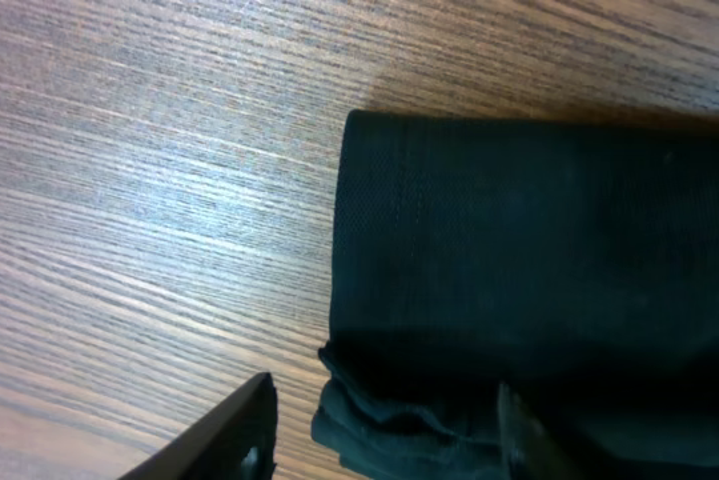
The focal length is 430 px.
To face the black garment at [574, 262] head-on, the hand should translate 5 centimeters right and 2 centimeters up.
Only counting the approach direction, the black garment at [574, 262] is forward of the fingertip plane by 3 centimeters.
